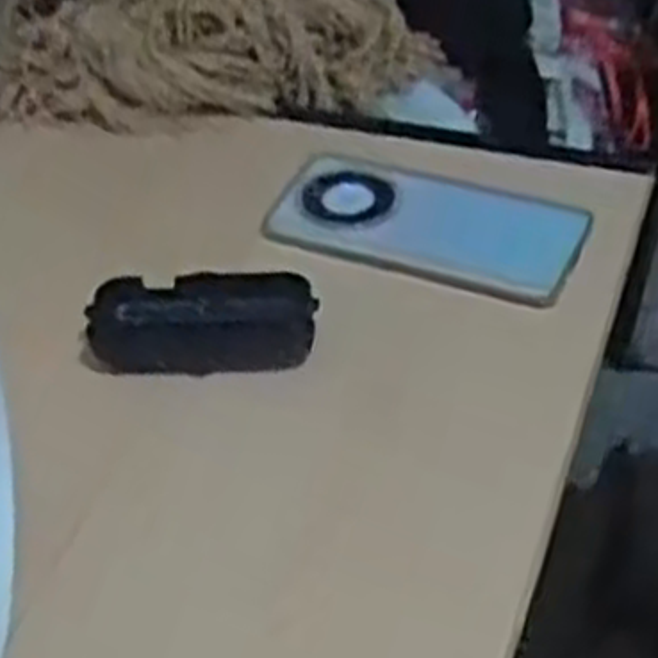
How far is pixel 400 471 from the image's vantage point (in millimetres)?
595

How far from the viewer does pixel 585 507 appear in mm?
1143

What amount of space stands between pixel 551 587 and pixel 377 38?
48.0 cm

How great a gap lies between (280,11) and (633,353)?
74.7 cm

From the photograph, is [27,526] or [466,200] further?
[466,200]

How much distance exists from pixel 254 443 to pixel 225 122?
26.9cm

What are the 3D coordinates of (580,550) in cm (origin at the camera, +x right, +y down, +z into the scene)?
(21.0, 18.5, 112.3)

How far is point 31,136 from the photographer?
81.5 centimetres

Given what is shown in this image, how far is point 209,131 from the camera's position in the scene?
80.7 cm

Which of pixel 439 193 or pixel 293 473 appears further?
pixel 439 193

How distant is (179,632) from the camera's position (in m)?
0.54

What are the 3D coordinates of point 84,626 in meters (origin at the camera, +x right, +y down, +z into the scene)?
(-0.101, 0.123, 0.543)

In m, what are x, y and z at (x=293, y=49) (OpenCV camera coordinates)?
(-0.022, -0.170, 0.837)

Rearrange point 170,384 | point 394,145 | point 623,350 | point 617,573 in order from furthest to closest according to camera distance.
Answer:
point 623,350 > point 617,573 > point 394,145 > point 170,384

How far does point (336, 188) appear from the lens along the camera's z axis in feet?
2.46

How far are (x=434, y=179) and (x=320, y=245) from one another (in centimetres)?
8.4

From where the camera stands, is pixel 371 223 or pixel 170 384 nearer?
pixel 170 384

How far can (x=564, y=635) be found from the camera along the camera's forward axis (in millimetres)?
1085

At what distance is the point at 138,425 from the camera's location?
0.61 m

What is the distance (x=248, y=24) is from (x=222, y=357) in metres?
0.27

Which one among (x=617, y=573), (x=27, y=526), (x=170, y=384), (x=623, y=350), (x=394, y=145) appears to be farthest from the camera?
(x=623, y=350)

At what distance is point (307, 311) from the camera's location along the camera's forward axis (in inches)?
25.61

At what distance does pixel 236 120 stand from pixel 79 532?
32.1cm
